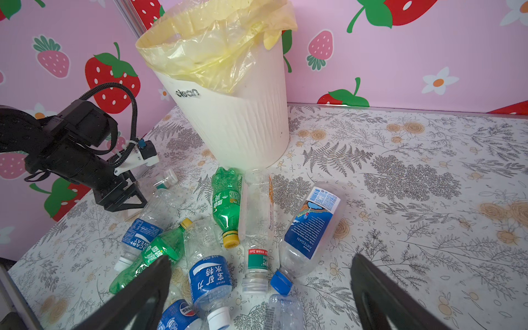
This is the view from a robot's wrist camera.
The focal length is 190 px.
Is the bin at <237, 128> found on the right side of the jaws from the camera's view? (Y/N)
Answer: N
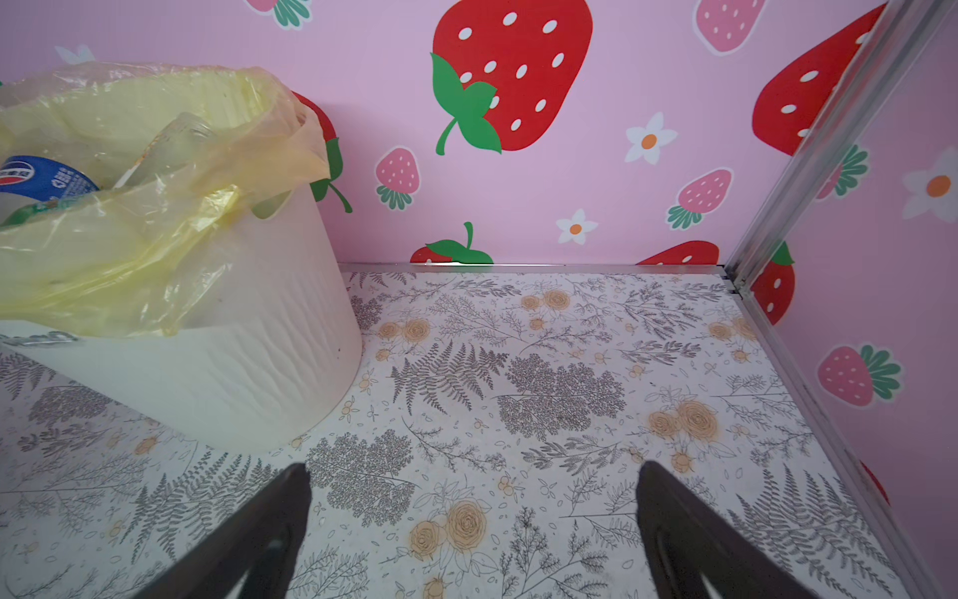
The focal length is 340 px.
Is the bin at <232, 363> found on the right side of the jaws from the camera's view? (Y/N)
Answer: N
